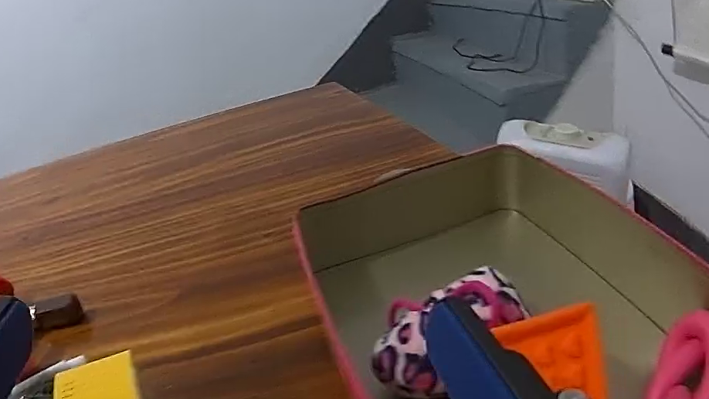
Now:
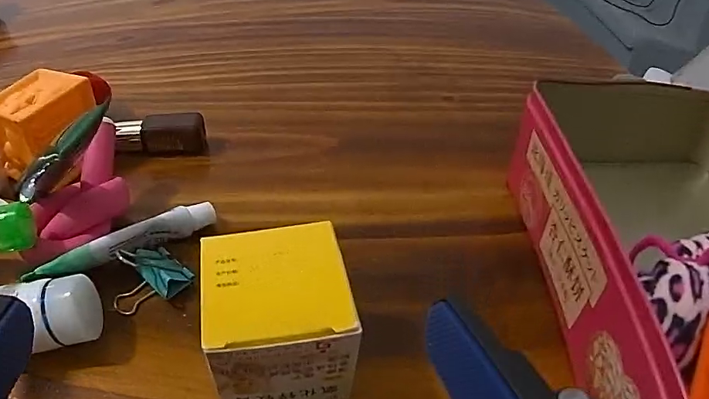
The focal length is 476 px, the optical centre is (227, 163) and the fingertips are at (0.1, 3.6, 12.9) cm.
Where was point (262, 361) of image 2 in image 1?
out of view
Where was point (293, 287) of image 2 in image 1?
[104, 389]
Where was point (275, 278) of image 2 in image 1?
[94, 386]
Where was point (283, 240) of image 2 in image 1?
[102, 364]
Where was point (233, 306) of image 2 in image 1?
out of view
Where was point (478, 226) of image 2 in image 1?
[281, 330]
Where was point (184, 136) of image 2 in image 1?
[66, 312]
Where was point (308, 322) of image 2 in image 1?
out of view
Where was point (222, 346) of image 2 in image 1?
out of view
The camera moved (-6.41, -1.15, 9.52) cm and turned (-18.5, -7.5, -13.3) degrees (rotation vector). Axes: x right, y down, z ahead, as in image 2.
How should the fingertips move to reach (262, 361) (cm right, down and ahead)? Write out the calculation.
Same point in image 1: out of view, so can't triangulate
Depth ≈ 12.8 cm
Right of the camera ≈ 1.0 cm
Down from the camera ≈ 5.7 cm
Offset = (right, down, depth) − fingertips = (1.0, 5.7, 12.8) − (0.1, 3.6, 12.9) = (0.9, 2.1, -0.1) cm
Would closing now pinch that exact spot? no
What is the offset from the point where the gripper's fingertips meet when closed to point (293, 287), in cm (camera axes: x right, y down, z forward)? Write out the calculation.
Same point in image 1: (104, 389)
Lens distortion: too large to triangulate
Depth ≈ 13.5 cm
Right of the camera = (x − centre x) × depth ÷ focal length = (293 − 227) × 13.5 ÷ 476 = 1.9 cm
Down from the camera = (y − centre y) × depth ÷ focal length = (287 − 163) × 13.5 ÷ 476 = 3.5 cm
Offset = (right, down, depth) − fingertips = (1.9, 3.5, 13.5) − (0.1, 3.6, 12.9) = (1.8, -0.1, 0.6) cm
Would closing now pinch that exact spot? maybe
